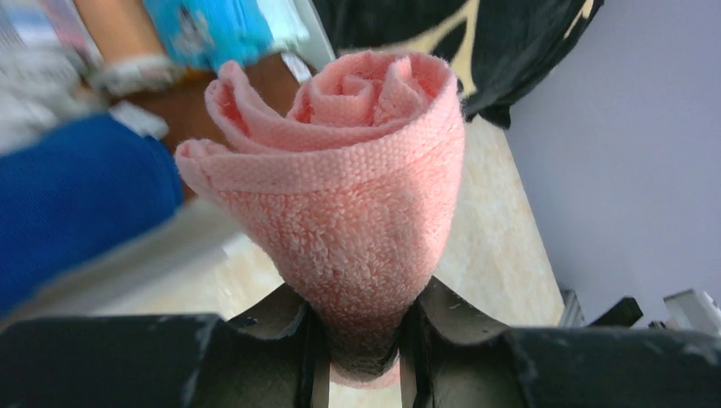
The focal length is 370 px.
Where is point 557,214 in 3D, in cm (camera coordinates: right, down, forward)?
(45.1, 2.5, 86.4)

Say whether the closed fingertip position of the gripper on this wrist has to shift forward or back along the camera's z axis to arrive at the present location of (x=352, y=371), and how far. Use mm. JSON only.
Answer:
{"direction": "back", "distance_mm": 38}

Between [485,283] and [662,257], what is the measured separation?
46.3 cm

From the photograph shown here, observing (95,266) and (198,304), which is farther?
(198,304)

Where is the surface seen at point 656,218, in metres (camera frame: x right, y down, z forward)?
(0.595, 0.029, 0.744)

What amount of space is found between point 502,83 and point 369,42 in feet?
0.637

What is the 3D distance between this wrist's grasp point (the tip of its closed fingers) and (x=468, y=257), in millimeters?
449

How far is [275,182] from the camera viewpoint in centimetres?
6.6

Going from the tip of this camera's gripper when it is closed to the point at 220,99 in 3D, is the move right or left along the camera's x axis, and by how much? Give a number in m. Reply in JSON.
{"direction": "left", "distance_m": 0.035}

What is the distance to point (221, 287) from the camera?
29.0 centimetres

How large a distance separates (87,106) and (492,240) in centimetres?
58.4

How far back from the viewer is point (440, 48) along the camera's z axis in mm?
312

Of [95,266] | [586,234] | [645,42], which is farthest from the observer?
[586,234]

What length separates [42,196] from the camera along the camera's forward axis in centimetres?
17.3

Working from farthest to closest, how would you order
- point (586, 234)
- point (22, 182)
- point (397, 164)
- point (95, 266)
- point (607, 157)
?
point (586, 234), point (607, 157), point (95, 266), point (22, 182), point (397, 164)

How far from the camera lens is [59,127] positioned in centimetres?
18.8

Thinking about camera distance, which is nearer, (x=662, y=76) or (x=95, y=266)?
(x=95, y=266)

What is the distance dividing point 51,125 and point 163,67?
0.069 meters

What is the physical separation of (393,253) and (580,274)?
3.161ft

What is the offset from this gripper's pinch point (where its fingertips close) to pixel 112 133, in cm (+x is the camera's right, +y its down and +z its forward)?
(-14.1, -5.9, 5.3)

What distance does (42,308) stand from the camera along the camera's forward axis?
0.204 meters

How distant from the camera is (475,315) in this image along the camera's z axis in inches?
3.10

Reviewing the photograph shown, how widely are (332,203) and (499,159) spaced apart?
2.343ft

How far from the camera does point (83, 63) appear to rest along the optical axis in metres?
0.200

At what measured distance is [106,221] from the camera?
7.84 inches

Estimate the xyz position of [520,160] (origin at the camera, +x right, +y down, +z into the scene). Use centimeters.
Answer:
(36.5, -10.4, 86.8)

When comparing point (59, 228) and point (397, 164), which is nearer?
point (397, 164)
